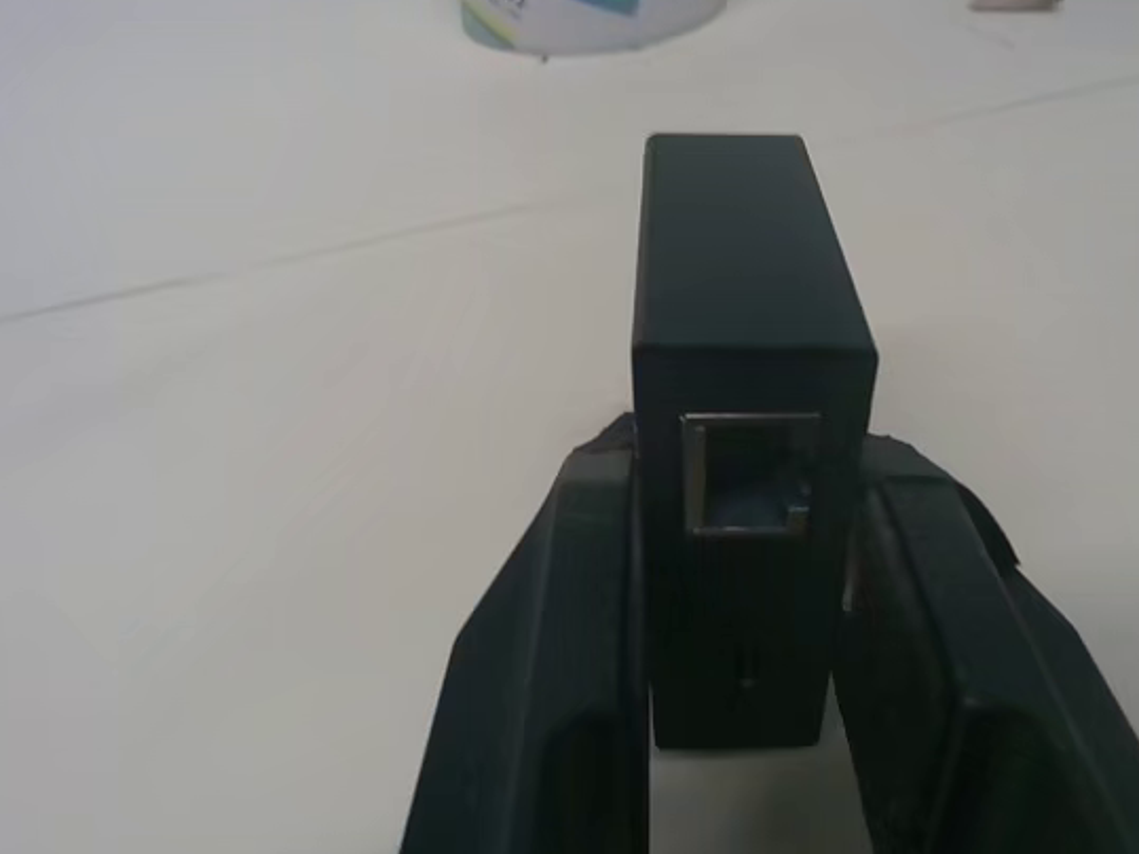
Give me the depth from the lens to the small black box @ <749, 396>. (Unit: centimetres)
7.0 cm.
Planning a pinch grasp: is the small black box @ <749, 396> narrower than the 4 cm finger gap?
Yes.
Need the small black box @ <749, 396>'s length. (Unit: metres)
0.071 m.
